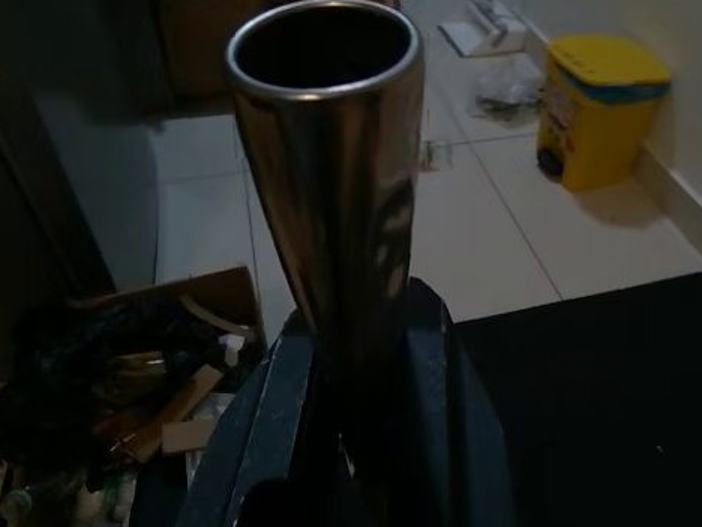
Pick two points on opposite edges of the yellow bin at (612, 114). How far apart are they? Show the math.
Real size ≈ 22.4 cm
Edges: (544, 107), (650, 119)
Size in pixels = sqrt((650 - 544)^2 + (119 - 107)^2) = 107 px
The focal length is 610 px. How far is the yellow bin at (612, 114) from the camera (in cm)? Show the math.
Depth = focal length * real size / size in pixels = 610 * 22.4 / 107 = 127.7 cm
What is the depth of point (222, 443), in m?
0.070
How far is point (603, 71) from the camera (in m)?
1.210
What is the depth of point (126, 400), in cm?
70.6
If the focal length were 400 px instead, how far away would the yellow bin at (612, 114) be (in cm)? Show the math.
Depth = focal length * real size / size in pixels = 400 * 22.4 / 107 = 83.7 cm
